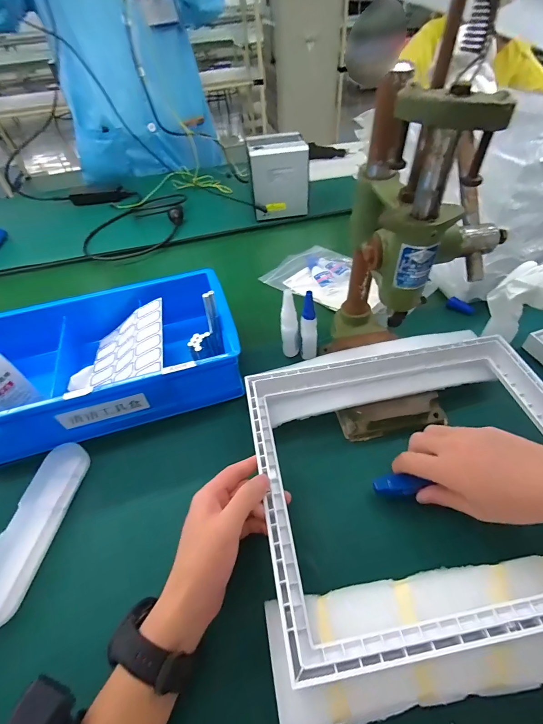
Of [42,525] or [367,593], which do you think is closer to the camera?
[367,593]

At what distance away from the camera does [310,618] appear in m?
0.273

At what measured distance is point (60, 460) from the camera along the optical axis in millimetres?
390

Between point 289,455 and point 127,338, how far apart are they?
0.915 feet

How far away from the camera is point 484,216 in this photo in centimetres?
45.2

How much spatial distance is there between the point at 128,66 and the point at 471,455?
42.91 inches

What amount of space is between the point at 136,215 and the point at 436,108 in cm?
72.6

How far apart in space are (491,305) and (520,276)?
44mm

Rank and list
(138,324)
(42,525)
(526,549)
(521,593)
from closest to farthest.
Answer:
(521,593) → (526,549) → (42,525) → (138,324)

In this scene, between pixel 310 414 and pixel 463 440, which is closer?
pixel 463 440

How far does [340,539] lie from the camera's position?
347 mm

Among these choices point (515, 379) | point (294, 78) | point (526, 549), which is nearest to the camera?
point (526, 549)

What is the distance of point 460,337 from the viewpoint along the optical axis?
0.459 metres

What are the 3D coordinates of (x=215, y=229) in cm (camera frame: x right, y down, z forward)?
(-12.6, -29.9, 76.6)

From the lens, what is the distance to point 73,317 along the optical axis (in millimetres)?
497

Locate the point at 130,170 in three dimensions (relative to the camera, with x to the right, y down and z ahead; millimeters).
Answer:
(-402, -547, 965)

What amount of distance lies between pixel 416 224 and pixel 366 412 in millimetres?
222

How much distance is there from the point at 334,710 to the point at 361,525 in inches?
5.75

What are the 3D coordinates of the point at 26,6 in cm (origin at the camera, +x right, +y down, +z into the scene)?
(-52.5, -76.1, 72.3)

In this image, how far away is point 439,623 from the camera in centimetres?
25.9

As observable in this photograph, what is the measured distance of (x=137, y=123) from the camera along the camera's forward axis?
90.4 centimetres

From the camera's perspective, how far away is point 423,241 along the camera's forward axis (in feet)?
0.937

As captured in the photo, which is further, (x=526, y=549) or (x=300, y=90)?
(x=300, y=90)
